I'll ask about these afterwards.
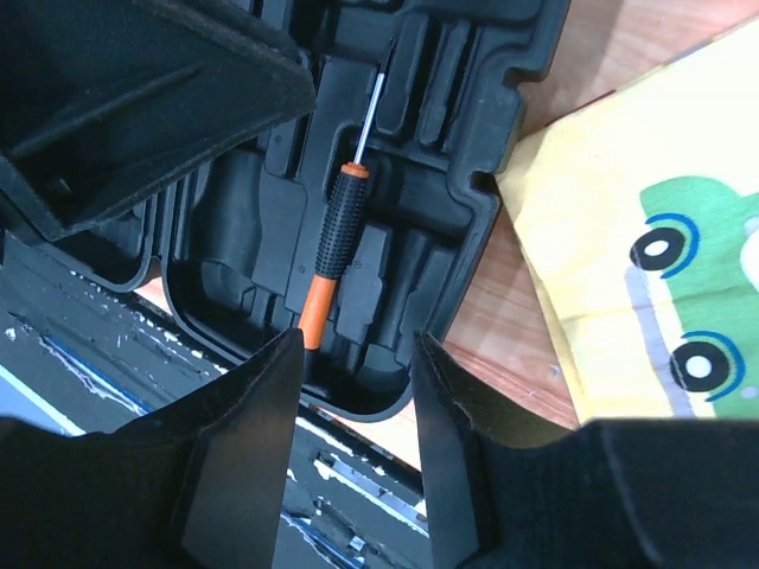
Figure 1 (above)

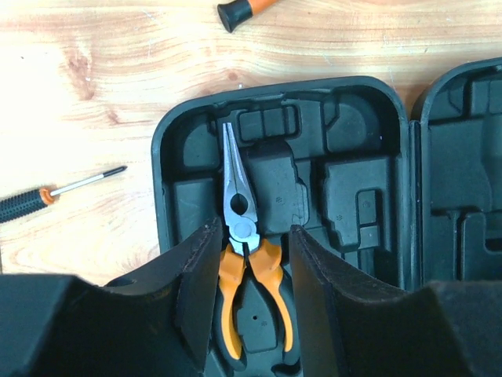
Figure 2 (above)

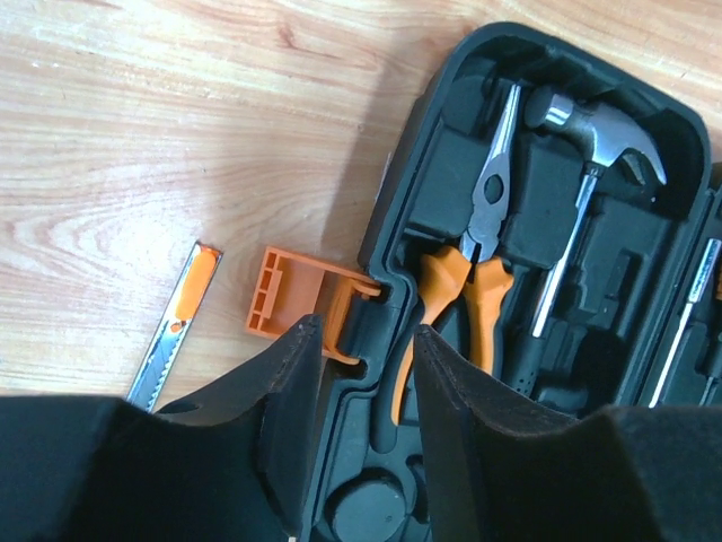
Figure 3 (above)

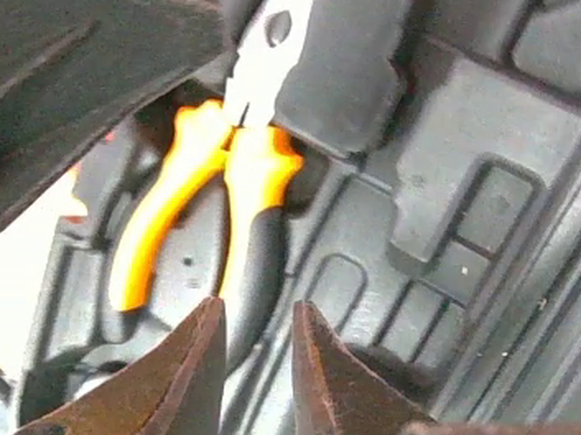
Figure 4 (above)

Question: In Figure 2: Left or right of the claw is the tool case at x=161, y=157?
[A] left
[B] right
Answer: A

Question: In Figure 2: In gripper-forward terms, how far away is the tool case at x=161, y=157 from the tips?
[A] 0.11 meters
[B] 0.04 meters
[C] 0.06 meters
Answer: B

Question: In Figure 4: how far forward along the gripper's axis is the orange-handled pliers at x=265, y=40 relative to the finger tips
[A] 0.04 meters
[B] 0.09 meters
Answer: B

